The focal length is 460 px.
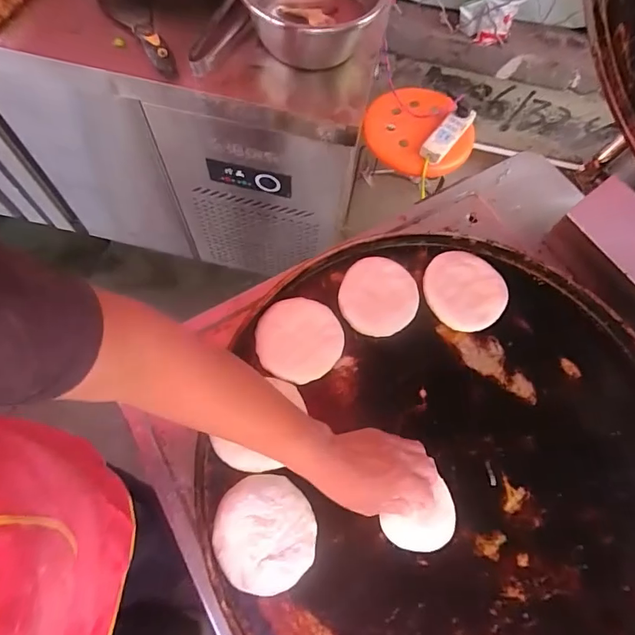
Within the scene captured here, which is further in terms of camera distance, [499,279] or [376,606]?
[499,279]

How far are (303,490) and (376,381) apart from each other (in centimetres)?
15.7

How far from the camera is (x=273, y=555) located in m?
0.48

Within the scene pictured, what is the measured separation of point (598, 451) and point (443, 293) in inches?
10.35

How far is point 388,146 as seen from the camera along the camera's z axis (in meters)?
1.13

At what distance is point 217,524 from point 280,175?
22.49 inches

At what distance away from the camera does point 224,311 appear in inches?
25.58

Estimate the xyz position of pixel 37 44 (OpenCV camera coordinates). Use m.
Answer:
(-0.413, -0.407, 0.664)

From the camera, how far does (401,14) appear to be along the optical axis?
4.102 feet

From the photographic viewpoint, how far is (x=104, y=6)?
0.70m

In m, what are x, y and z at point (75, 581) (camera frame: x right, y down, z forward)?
(-0.262, 0.284, 0.527)

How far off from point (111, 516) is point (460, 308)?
53.5 cm

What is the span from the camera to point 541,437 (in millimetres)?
567

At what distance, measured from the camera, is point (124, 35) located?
2.206ft

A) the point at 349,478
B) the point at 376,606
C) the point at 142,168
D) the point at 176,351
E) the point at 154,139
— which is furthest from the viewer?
the point at 142,168

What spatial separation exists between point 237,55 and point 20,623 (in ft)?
2.35

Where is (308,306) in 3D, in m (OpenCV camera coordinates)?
(-0.010, -0.017, 0.597)

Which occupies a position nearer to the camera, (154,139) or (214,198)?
(154,139)

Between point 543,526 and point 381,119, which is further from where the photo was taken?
point 381,119

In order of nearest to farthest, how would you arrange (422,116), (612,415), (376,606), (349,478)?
(349,478)
(376,606)
(612,415)
(422,116)

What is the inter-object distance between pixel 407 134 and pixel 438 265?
0.61 metres

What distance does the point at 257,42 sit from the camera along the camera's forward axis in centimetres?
68.9

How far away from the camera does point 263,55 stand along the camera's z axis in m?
0.68
